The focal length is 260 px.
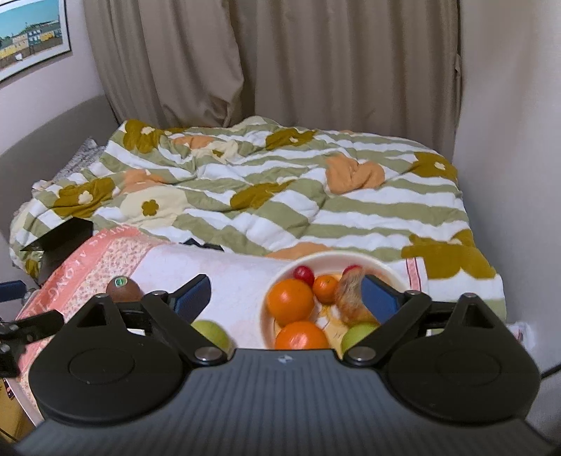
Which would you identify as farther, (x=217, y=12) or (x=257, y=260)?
(x=217, y=12)

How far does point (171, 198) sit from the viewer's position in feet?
2.797

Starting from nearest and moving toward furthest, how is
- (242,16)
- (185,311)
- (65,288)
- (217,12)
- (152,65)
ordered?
1. (185,311)
2. (65,288)
3. (217,12)
4. (242,16)
5. (152,65)

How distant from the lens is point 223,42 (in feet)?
3.498

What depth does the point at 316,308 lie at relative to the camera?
329 mm

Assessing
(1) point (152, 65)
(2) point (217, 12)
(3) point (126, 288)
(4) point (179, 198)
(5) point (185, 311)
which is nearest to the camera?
(5) point (185, 311)

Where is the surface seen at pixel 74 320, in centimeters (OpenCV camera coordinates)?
(-6.9, 3.5, 6.0)

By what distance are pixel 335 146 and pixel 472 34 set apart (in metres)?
0.836

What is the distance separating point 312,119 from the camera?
1376 mm

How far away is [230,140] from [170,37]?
0.719 m

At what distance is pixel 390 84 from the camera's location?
1117 mm

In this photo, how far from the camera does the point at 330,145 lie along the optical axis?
3.518 ft

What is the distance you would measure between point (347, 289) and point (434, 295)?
0.269m

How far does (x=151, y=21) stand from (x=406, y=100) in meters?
1.474

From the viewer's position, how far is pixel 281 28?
3.501 feet

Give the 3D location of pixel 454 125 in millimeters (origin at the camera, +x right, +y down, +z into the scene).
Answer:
(834, -442, 1030)

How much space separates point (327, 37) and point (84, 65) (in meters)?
1.555

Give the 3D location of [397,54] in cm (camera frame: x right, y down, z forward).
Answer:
(55.1, -78.3, 101.1)

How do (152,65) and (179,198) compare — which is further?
(152,65)

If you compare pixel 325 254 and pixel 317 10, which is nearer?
pixel 325 254

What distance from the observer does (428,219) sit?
69.2 cm

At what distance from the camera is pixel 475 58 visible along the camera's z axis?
0.708m

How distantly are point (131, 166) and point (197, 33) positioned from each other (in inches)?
29.51
